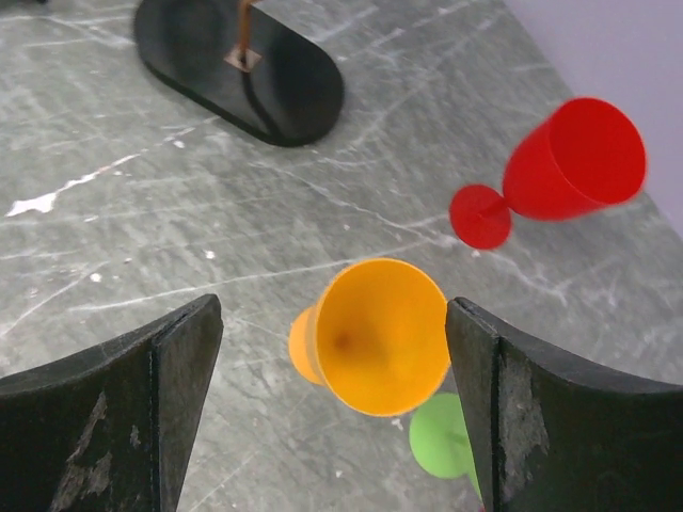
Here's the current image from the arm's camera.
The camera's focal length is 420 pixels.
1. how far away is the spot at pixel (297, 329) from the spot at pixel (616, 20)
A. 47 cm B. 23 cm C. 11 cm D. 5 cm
A. 47 cm
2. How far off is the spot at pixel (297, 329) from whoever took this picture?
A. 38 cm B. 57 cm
A. 38 cm
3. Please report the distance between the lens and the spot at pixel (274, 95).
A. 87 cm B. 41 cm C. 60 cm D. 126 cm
B. 41 cm
